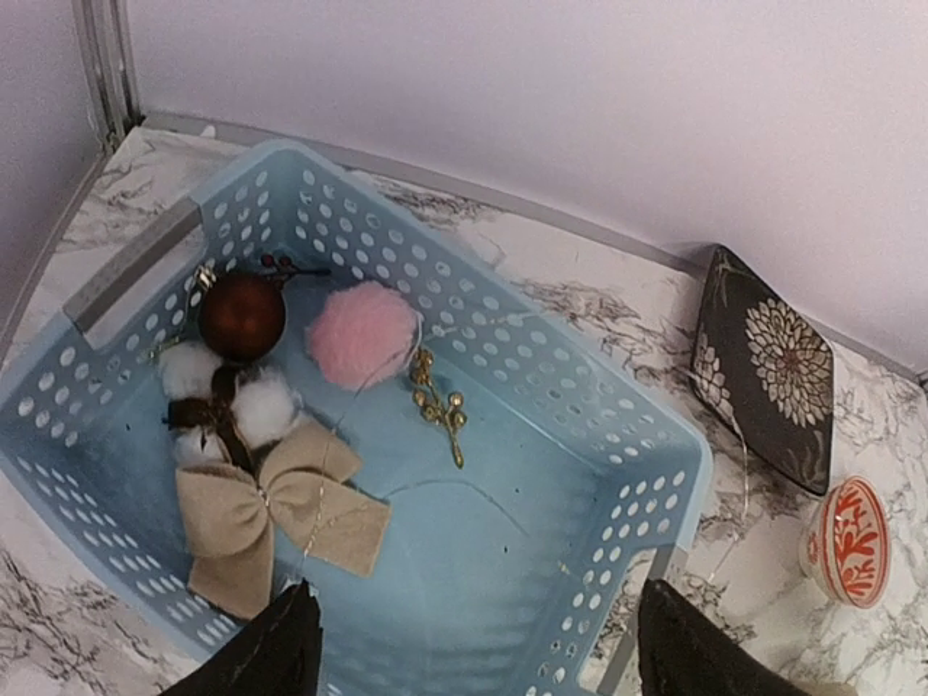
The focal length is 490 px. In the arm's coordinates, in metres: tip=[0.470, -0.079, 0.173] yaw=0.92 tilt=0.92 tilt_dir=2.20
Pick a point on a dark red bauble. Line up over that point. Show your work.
Dark red bauble: pixel (242, 312)
Where the gripper would land: (370, 587)
Gap right in the picture: about -0.078 m
Gap up in the picture: about 0.128 m
Picture right, in the arm's axes = (cos(yaw), sin(yaw)) = (cos(0.92), sin(0.92)) = (0.606, 0.796)
Picture up, in the arm's axes = (-sin(yaw), cos(yaw)) = (-0.796, 0.606)
Move = gap right * picture right + gap up * picture up = -0.078 * (0.606, 0.796) + 0.128 * (-0.796, 0.606) = (-0.149, 0.015) m
New position = tip + move = (0.470, -0.079) + (-0.149, 0.015) = (0.321, -0.064) m
Distance to move = sqrt((-0.149)^2 + 0.015^2) = 0.150 m
Lined up already (within 0.02 m)? 0.150 >= 0.02, so no
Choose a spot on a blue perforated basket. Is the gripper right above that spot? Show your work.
Blue perforated basket: pixel (508, 551)
Where the gripper would land: (370, 587)
Gap right in the picture: about 0.079 m
Gap up in the picture: about 0.020 m
Picture right, in the arm's axes = (cos(yaw), sin(yaw)) = (cos(0.92), sin(0.92)) = (0.606, 0.796)
Picture up, in the arm's axes = (-sin(yaw), cos(yaw)) = (-0.796, 0.606)
Move = gap right * picture right + gap up * picture up = 0.079 * (0.606, 0.796) + 0.020 * (-0.796, 0.606) = (0.032, 0.075) m
New position = tip + move = (0.470, -0.079) + (0.032, 0.075) = (0.502, -0.004) m
Distance to move = sqrt(0.032^2 + 0.075^2) = 0.082 m
Lined up (within 0.02 m)? 0.082 >= 0.02, so no
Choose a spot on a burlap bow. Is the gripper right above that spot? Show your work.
Burlap bow: pixel (229, 511)
Where the gripper would land: (370, 587)
Gap right in the picture: about -0.072 m
Gap up in the picture: about 0.032 m
Picture right, in the arm's axes = (cos(yaw), sin(yaw)) = (cos(0.92), sin(0.92)) = (0.606, 0.796)
Picture up, in the arm's axes = (-sin(yaw), cos(yaw)) = (-0.796, 0.606)
Move = gap right * picture right + gap up * picture up = -0.072 * (0.606, 0.796) + 0.032 * (-0.796, 0.606) = (-0.069, -0.038) m
New position = tip + move = (0.470, -0.079) + (-0.069, -0.038) = (0.401, -0.117) m
Distance to move = sqrt((-0.069)^2 + (-0.038)^2) = 0.079 m
Lined up (within 0.02 m)? 0.079 >= 0.02, so no
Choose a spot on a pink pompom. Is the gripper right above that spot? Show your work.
Pink pompom: pixel (363, 334)
Where the gripper would land: (370, 587)
Gap right in the picture: about -0.015 m
Gap up in the picture: about 0.122 m
Picture right, in the arm's axes = (cos(yaw), sin(yaw)) = (cos(0.92), sin(0.92)) = (0.606, 0.796)
Picture up, in the arm's axes = (-sin(yaw), cos(yaw)) = (-0.796, 0.606)
Move = gap right * picture right + gap up * picture up = -0.015 * (0.606, 0.796) + 0.122 * (-0.796, 0.606) = (-0.106, 0.062) m
New position = tip + move = (0.470, -0.079) + (-0.106, 0.062) = (0.364, -0.017) m
Distance to move = sqrt((-0.106)^2 + 0.062^2) = 0.123 m
Lined up (within 0.02 m)? 0.123 >= 0.02, so no
